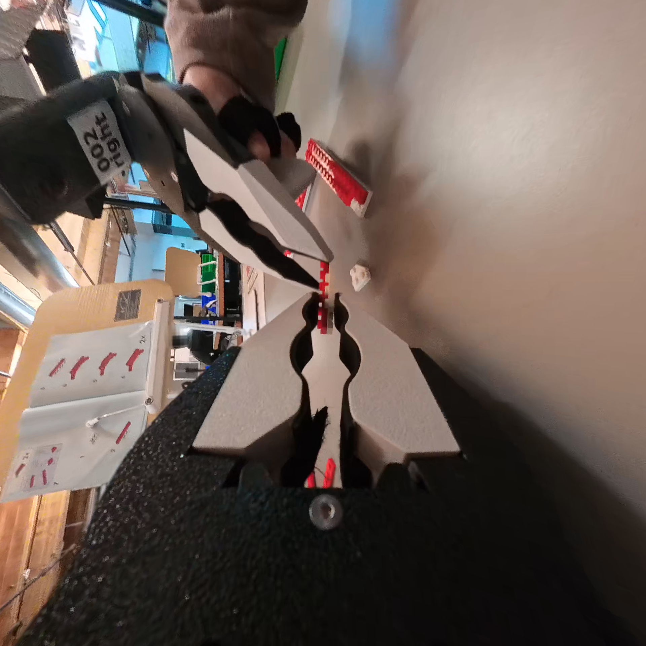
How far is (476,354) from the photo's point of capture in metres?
0.104

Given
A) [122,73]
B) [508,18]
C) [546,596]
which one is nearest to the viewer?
[546,596]

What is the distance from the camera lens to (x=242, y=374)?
0.084 m

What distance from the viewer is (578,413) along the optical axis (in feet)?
0.248

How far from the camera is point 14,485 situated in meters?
0.366

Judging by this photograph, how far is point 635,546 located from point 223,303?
199.8 centimetres

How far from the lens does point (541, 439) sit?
0.274ft

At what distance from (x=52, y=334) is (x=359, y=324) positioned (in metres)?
0.611

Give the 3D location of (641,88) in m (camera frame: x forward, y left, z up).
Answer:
(0.065, -0.077, 0.056)

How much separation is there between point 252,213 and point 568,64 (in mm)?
131

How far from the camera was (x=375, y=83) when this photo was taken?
0.167m

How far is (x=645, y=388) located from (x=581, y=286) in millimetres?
28

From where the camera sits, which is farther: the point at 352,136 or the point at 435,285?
the point at 352,136

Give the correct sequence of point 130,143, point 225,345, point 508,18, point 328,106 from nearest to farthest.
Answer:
point 508,18, point 130,143, point 328,106, point 225,345

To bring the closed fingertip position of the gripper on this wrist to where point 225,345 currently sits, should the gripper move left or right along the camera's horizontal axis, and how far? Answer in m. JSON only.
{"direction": "left", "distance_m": 1.321}

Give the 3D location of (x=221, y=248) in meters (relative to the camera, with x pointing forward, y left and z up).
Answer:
(0.199, 0.075, 0.054)

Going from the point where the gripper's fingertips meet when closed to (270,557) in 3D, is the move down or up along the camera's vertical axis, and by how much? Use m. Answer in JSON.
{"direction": "down", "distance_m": 0.053}

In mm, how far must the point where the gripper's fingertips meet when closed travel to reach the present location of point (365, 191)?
72

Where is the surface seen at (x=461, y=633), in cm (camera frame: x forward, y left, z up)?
(3.7, -1.9, -4.3)

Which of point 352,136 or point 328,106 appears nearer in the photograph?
point 352,136

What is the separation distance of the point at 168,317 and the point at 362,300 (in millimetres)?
455

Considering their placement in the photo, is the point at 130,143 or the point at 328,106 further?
the point at 328,106

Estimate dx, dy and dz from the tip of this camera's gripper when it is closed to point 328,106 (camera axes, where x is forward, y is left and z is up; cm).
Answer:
(7.6, -0.5, 16.8)

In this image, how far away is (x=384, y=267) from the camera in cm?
15.7

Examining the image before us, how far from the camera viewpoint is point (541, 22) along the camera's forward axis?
8.5cm

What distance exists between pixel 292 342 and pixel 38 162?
16.6 cm

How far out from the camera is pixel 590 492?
0.073 meters
